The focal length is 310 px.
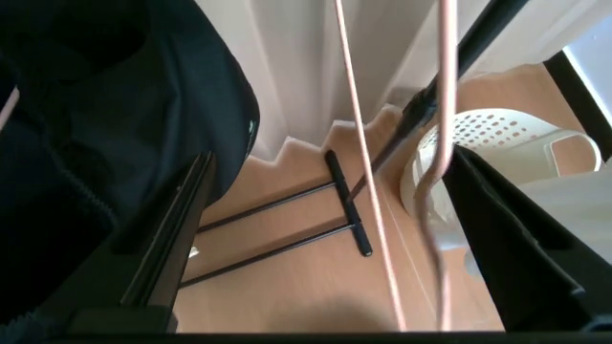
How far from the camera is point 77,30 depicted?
22.2 cm

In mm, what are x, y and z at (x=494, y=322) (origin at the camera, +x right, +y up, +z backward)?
(656, -511, -1050)

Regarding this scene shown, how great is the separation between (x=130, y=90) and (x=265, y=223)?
3.083 ft

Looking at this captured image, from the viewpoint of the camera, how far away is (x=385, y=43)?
74.6 centimetres

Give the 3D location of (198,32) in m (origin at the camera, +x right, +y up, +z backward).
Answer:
(-0.114, 0.154, -0.341)

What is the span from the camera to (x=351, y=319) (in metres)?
1.072

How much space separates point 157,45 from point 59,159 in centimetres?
13.2

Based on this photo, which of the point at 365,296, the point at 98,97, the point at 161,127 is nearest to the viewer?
the point at 98,97

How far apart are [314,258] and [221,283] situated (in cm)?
34.4

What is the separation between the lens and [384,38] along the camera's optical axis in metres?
0.725

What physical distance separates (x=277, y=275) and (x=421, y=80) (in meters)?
0.838

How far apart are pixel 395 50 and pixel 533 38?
612 mm

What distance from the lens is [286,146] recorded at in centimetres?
124.9

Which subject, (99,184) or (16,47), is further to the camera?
(99,184)

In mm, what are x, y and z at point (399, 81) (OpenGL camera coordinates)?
(323, 304, -1040)

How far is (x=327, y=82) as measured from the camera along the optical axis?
0.771m

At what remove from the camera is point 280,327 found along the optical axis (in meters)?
1.068

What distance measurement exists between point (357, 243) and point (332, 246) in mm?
91

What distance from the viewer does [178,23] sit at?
314mm

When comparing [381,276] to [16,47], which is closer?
[16,47]

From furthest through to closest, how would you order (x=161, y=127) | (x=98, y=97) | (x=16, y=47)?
(x=161, y=127)
(x=98, y=97)
(x=16, y=47)

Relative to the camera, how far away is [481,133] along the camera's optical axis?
1.050 metres

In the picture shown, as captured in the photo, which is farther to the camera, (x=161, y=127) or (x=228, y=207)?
(x=228, y=207)
